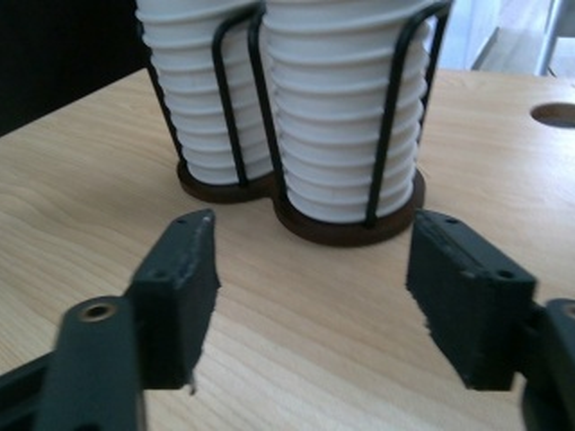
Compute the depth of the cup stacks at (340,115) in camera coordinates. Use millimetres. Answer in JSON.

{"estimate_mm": 201}

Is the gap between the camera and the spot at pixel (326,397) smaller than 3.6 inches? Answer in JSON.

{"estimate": false}

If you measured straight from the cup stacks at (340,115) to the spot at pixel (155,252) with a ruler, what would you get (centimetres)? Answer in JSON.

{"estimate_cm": 14.6}

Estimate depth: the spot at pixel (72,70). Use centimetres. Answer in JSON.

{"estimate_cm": 118.3}

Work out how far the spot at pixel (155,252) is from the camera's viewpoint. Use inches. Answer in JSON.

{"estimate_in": 3.1}

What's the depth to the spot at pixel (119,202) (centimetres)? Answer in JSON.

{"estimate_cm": 32.3}

